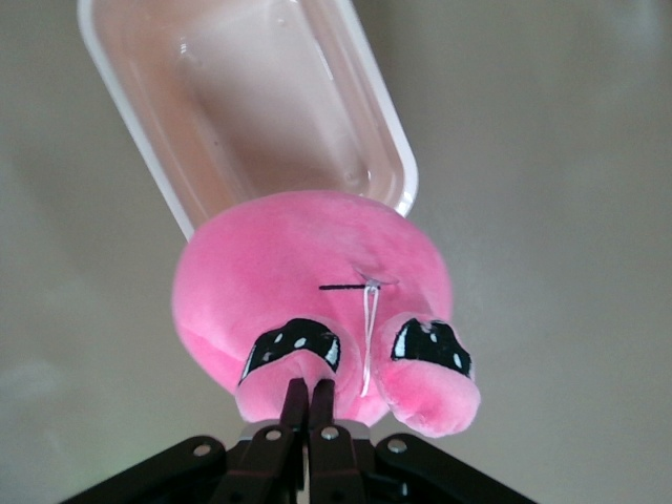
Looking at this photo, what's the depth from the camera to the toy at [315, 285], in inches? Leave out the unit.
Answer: 7.8
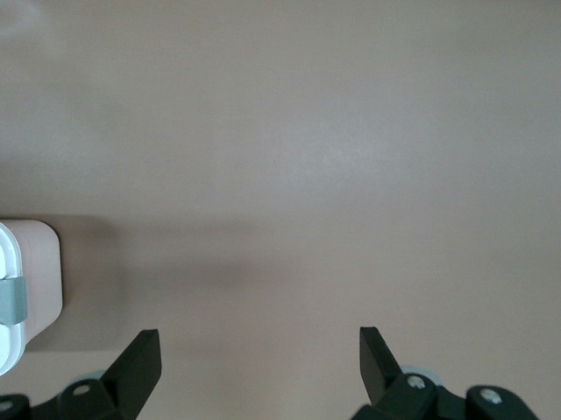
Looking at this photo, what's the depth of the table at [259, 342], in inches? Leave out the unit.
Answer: 25.0
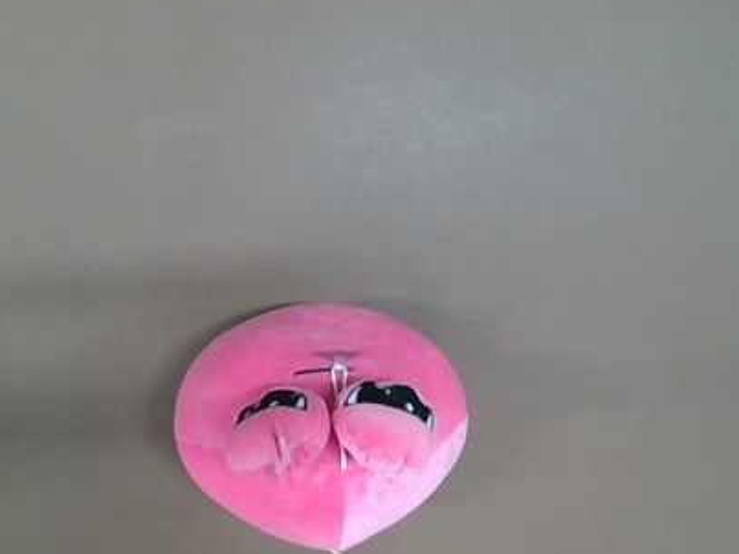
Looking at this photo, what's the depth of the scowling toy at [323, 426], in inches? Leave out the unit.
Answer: 14.1
